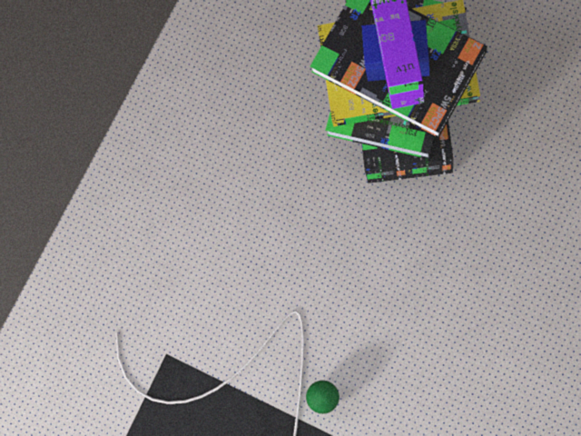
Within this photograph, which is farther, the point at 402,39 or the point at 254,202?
the point at 254,202

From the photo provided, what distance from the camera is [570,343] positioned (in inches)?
62.01

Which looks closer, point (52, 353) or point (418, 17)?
point (418, 17)

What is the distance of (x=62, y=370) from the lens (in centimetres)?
164.8

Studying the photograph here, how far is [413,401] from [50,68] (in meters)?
1.437

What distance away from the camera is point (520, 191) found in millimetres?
1618

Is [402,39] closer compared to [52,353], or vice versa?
[402,39]

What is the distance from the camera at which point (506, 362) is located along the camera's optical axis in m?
1.580

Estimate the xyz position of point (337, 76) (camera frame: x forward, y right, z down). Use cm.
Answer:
(151.3, 5.7, -17.3)

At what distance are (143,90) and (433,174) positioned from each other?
0.415m

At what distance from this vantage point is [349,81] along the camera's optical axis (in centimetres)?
151.1

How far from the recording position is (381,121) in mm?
1547

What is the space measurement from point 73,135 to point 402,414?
1330 mm

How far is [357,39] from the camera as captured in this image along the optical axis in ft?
4.983

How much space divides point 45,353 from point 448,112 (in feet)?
2.051

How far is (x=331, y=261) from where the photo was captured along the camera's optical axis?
1.631 metres

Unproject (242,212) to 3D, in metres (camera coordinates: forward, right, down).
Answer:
(1.657, -0.064, -0.008)

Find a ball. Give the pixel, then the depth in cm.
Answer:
(322, 397), 155.8 cm
